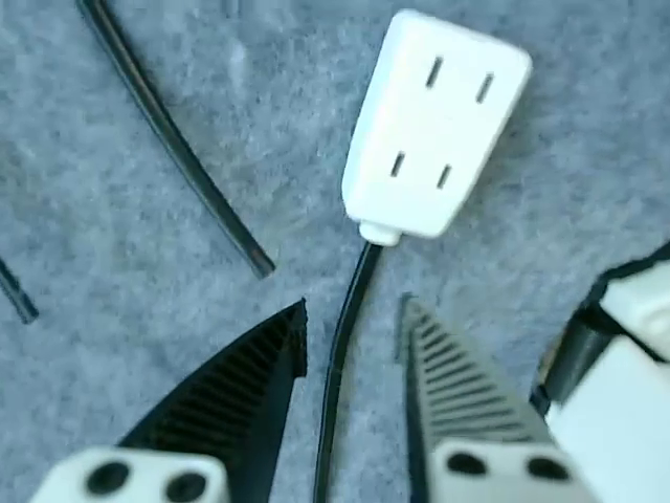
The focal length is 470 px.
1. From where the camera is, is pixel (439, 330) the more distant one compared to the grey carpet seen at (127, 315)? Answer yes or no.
No.
